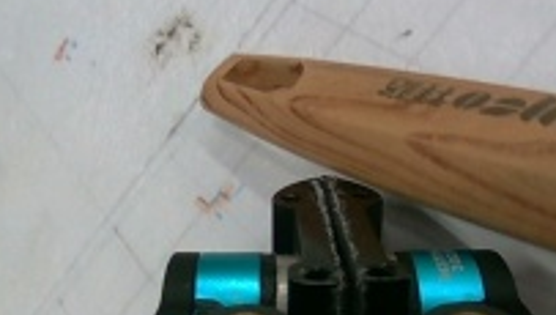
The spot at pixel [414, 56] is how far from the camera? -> Roughly 12 cm.
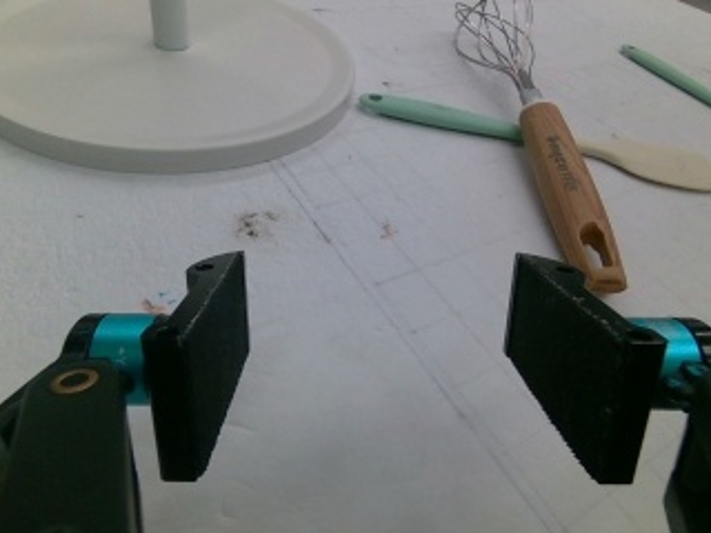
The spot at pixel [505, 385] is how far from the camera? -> Roughly 16 cm.
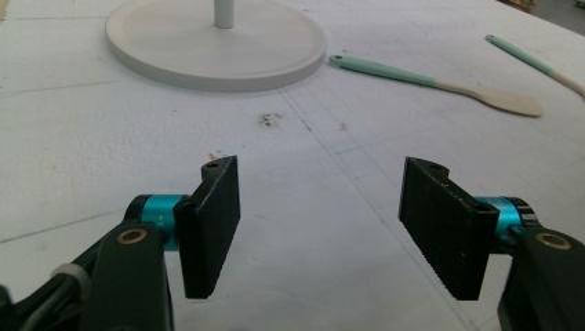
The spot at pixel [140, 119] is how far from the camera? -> Roughly 20 cm.
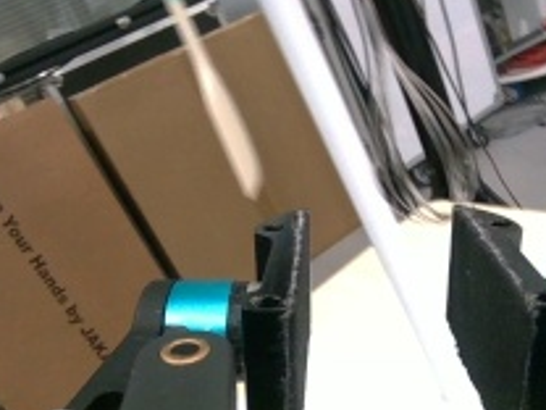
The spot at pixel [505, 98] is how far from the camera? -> Roughly 272 cm.
